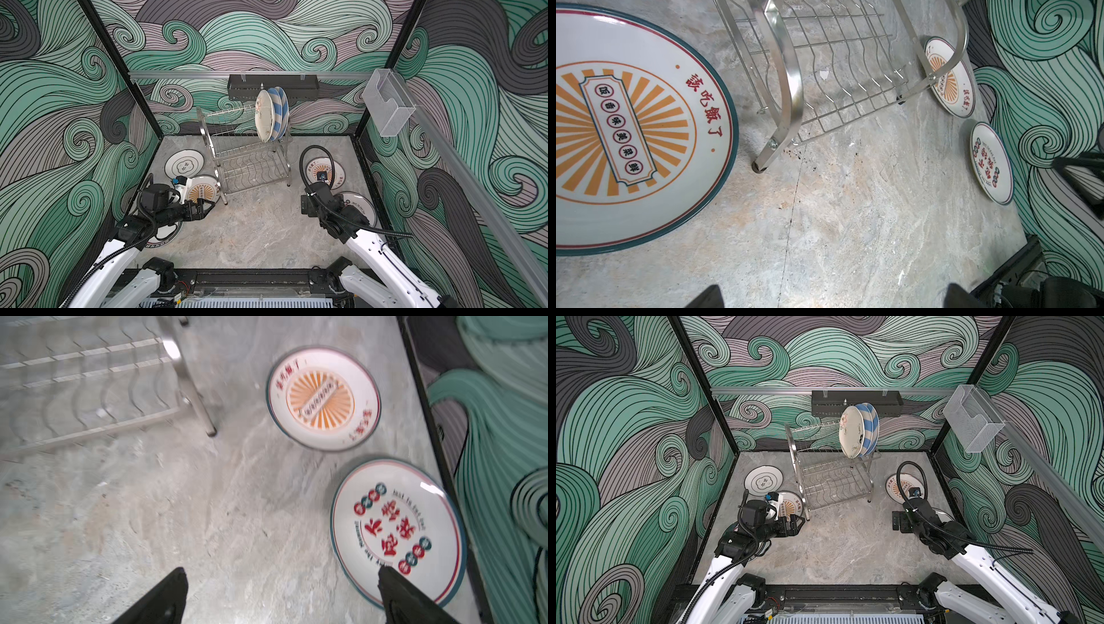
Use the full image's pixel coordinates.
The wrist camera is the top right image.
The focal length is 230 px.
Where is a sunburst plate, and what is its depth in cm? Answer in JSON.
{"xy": [606, 129], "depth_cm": 20.4}
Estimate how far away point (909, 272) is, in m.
0.36
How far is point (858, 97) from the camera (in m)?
0.39
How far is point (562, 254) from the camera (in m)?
0.16
